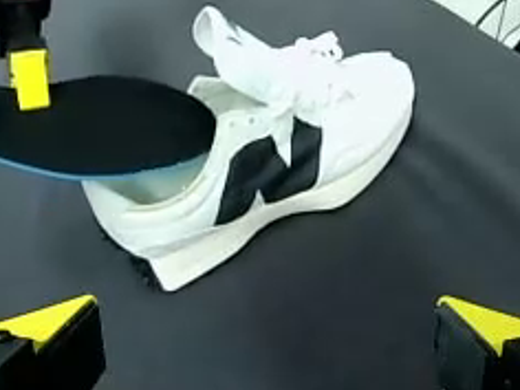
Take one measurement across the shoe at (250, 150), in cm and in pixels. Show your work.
Actual size ~ 25.2 cm
Edge pixels: (161, 284), (330, 34)
Size in the image = sqrt((330 - 161)**2 + (284 - 34)**2) = 302 px
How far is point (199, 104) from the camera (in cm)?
34.4
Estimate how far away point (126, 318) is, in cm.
35.3
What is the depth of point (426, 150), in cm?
39.1
